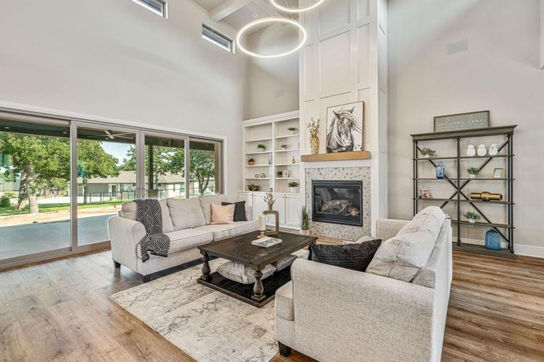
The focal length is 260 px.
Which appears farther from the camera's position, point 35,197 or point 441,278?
point 35,197

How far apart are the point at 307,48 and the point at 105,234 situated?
18.0ft

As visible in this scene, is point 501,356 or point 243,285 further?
point 243,285

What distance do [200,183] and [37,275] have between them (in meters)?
3.57

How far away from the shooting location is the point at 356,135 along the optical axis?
4965mm

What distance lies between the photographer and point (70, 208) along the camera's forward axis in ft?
13.6

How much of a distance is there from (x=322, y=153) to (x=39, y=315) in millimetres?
4736

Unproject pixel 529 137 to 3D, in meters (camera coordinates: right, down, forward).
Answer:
(3.99, -0.68, 4.20)

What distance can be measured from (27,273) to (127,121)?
279 centimetres

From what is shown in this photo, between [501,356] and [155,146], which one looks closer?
[501,356]

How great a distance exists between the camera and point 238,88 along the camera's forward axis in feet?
23.5

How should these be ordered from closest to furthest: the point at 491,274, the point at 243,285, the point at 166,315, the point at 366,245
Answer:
the point at 366,245
the point at 166,315
the point at 243,285
the point at 491,274

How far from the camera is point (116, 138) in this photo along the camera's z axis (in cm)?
473

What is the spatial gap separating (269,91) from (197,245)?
16.0 ft

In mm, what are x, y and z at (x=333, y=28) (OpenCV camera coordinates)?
(1230, -3089, 5255)

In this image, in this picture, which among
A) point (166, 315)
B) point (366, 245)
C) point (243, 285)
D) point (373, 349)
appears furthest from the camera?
point (243, 285)

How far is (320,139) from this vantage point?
5443 mm

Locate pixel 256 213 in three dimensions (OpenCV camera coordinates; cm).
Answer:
(-42, 84, 683)

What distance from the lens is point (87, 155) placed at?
435 centimetres

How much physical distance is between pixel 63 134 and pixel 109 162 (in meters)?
0.81

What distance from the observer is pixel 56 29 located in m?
3.85

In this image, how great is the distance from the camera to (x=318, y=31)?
17.9 feet

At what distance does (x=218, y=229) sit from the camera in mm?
3987
